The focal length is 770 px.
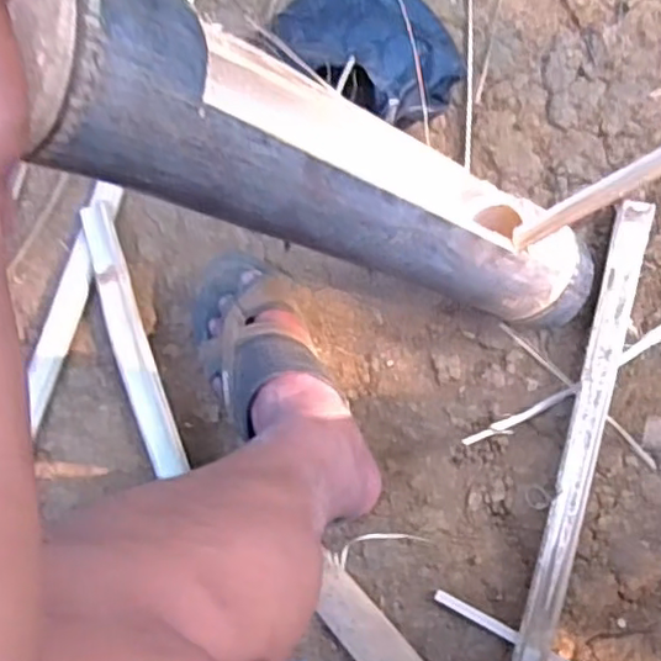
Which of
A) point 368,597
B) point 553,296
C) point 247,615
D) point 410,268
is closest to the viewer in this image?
point 247,615

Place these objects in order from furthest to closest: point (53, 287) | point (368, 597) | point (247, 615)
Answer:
point (53, 287) > point (368, 597) > point (247, 615)

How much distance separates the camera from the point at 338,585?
0.698 m

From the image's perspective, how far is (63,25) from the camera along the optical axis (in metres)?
0.331

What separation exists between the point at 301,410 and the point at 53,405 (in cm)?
31.5

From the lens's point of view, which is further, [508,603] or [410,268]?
[508,603]

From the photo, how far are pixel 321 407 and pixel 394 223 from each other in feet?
0.771

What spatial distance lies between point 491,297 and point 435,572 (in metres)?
0.268

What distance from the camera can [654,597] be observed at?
0.607 metres

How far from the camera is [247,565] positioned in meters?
0.425

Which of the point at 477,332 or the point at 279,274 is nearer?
the point at 477,332

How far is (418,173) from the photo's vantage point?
54.3cm

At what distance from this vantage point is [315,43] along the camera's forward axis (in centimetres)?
72.0

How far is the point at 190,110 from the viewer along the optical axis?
371mm

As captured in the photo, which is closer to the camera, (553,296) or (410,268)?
(410,268)

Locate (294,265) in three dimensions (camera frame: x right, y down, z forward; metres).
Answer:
(-0.029, -0.058, 0.783)

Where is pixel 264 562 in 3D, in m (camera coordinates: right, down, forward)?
(-0.035, 0.132, 0.437)

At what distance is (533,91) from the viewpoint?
71.8 cm

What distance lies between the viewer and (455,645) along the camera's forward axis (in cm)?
66.4

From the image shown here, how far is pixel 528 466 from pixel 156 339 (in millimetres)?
391

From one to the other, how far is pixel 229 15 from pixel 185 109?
53.7 cm

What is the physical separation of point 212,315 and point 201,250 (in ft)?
0.283

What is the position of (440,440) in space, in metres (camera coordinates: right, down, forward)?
(0.104, 0.104, 0.710)
